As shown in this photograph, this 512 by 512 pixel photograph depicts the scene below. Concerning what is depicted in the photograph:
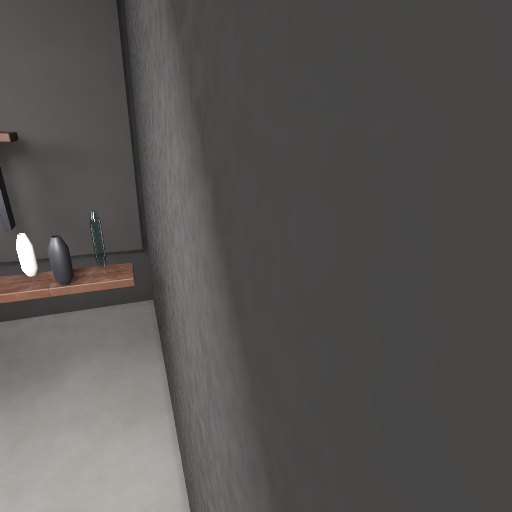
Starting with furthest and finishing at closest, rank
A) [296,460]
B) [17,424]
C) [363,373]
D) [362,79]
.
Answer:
[17,424] > [296,460] > [363,373] > [362,79]

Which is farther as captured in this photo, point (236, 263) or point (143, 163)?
point (143, 163)

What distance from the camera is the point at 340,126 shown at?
0.158 m

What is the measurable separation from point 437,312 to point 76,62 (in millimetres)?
2650

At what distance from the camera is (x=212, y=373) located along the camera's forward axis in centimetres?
55.3

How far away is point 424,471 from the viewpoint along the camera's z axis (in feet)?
0.430

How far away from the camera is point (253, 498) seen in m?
0.387

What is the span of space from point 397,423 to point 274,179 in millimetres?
168

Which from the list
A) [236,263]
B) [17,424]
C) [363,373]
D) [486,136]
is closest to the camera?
[486,136]

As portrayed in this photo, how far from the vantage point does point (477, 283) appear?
0.335 feet

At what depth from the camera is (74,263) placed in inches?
103.43

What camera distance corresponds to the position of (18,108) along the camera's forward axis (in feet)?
6.767

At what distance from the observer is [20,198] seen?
225.3 centimetres

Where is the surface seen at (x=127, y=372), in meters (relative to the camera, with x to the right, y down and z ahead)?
(-0.864, 0.784, 2.147)

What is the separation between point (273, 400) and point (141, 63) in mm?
1444

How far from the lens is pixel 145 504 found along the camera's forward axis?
1.425 meters

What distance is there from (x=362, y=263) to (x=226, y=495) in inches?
22.87

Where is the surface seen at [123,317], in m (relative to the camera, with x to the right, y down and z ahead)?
(-1.131, 0.525, 2.724)

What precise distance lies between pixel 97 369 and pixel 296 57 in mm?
2424

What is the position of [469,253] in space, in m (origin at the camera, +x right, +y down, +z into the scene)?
(0.069, -0.001, 0.104)

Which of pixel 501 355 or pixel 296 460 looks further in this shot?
pixel 296 460

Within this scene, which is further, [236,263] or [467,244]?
[236,263]

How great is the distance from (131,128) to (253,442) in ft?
8.319
